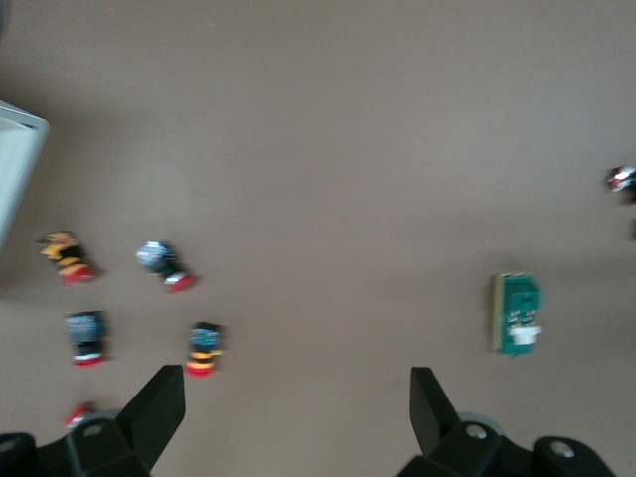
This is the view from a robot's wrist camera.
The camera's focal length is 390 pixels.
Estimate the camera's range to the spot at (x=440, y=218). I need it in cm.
approximately 58.2 cm
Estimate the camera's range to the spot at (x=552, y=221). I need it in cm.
approximately 58.8 cm
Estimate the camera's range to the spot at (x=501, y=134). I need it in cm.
approximately 57.0 cm
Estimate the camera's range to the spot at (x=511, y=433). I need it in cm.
approximately 62.7 cm
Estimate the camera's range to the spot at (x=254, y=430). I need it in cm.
approximately 61.3 cm
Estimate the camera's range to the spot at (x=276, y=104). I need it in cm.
approximately 55.5 cm
